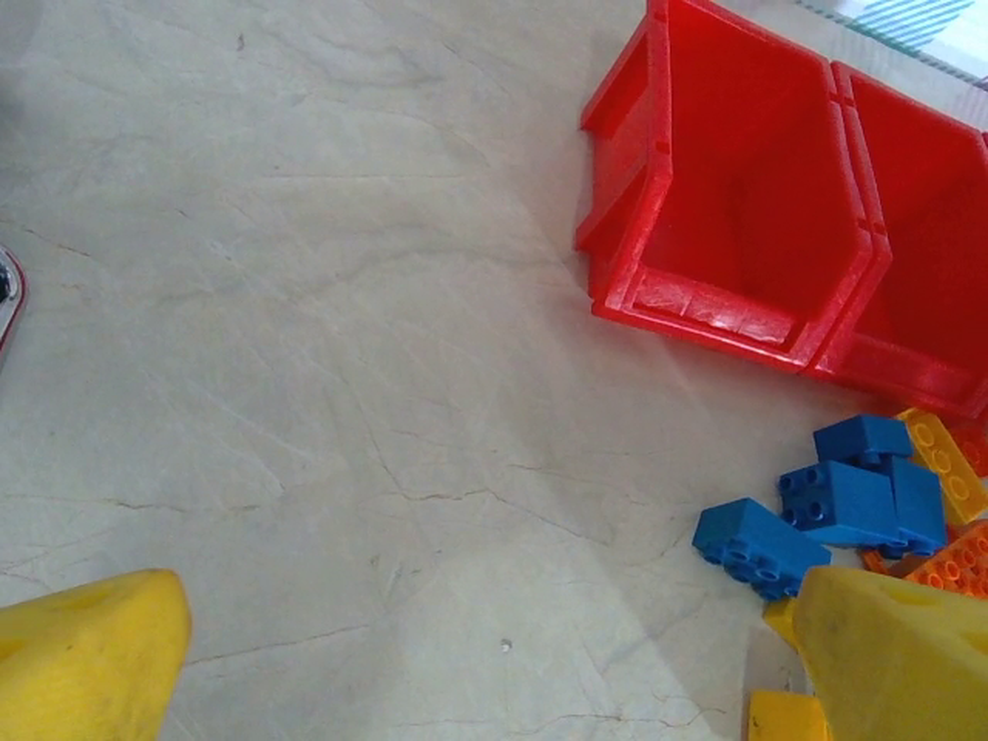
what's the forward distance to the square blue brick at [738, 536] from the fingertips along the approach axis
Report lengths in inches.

5.1

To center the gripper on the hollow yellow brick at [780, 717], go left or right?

right

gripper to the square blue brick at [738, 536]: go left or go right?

right

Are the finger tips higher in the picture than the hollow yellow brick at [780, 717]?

yes

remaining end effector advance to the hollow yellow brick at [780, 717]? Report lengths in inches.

3.4

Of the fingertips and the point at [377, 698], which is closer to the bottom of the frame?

the point at [377, 698]

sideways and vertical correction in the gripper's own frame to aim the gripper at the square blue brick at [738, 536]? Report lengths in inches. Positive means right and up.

(4.2, -4.0)

